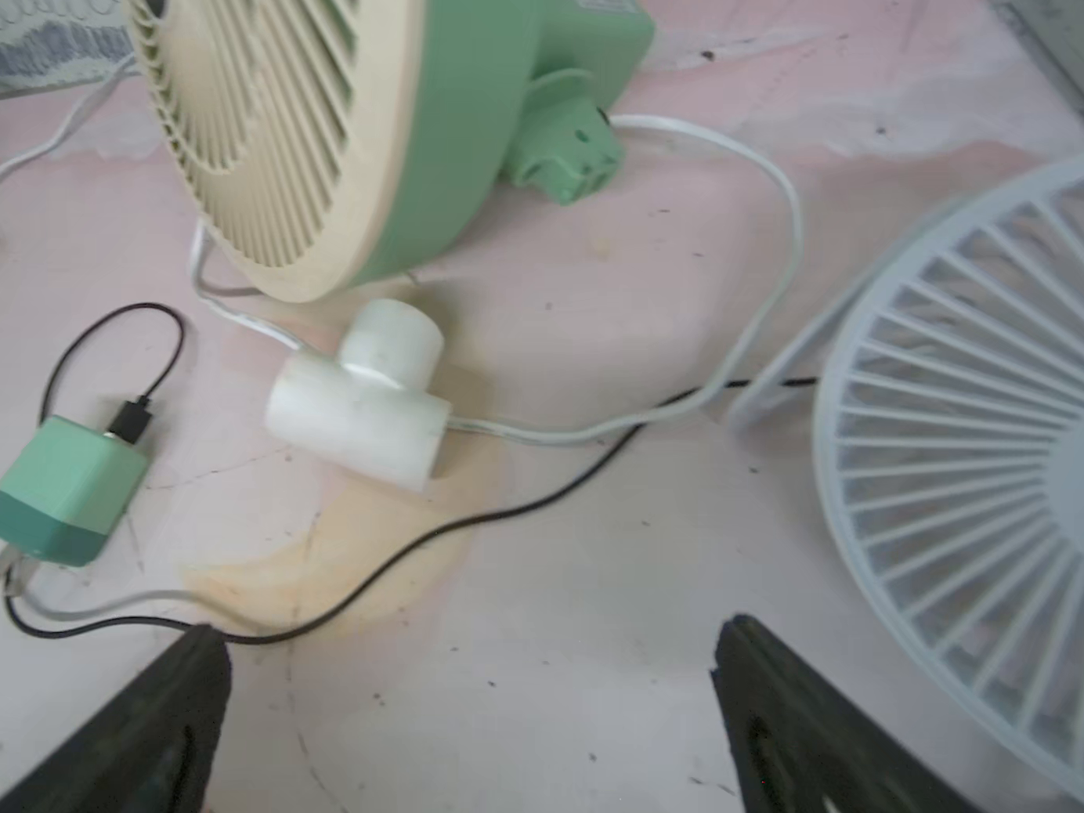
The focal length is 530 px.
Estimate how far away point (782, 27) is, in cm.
29.6
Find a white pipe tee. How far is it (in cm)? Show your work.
Location: (363, 391)
Edge pixels: (339, 465), (398, 300)
Size in pixels = √((398 - 339)² + (465 - 300)²) = 175 px
True size ≈ 6.1 cm
Distance = focal length · true size / size in pixels = 530 · 6.1 / 175 = 18.5 cm
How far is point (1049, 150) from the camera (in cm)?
23.8
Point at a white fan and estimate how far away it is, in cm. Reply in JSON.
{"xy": [1062, 473], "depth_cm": 11.6}
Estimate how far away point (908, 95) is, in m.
0.263
